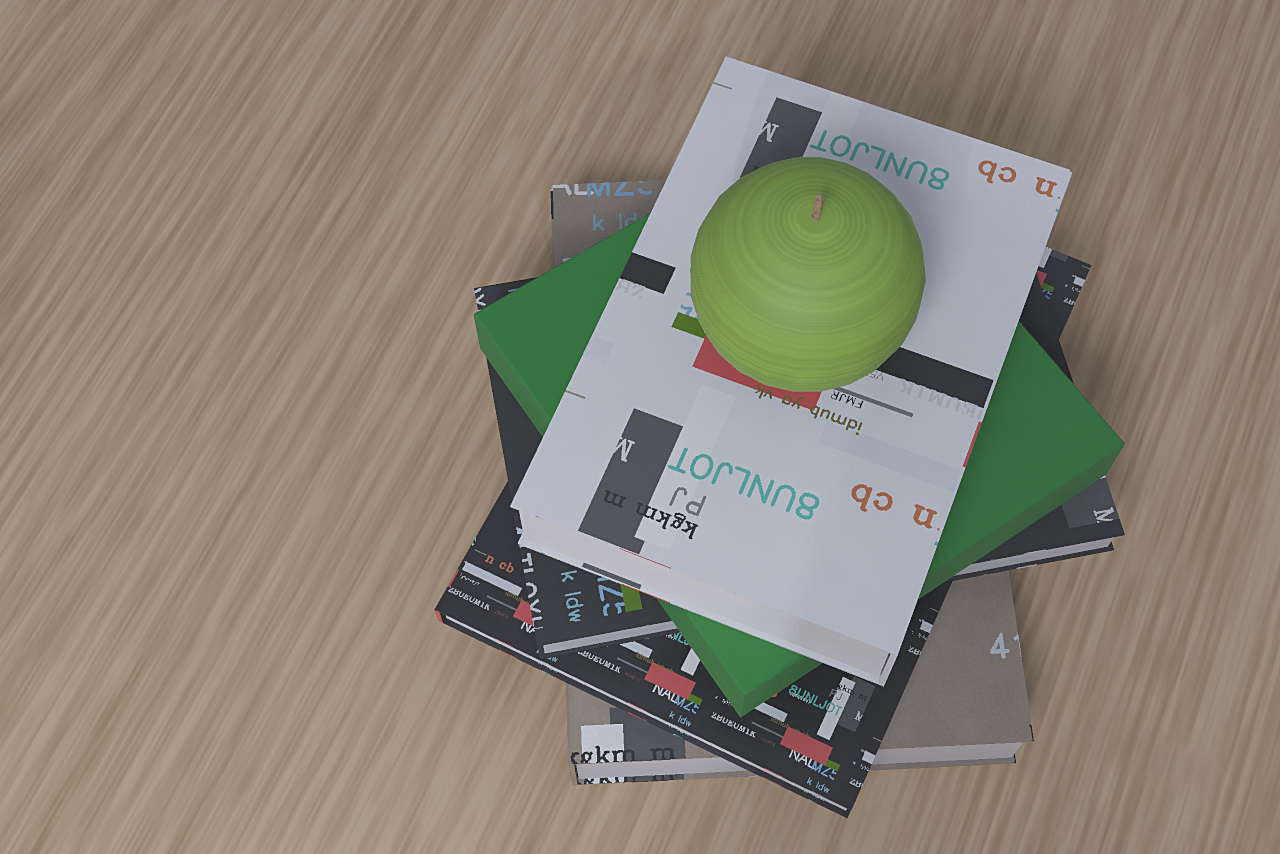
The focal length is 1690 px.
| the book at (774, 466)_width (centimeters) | 12.6 |
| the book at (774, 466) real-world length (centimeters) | 18.6 |
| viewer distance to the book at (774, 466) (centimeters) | 52.8 |
